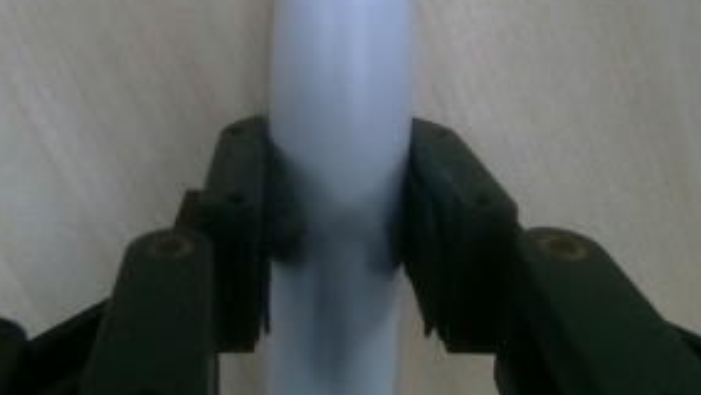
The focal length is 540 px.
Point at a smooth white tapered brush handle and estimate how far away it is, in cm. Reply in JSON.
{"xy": [339, 87], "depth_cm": 8.1}
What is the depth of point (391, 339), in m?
0.09
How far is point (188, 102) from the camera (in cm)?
11.1
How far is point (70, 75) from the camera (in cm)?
10.9
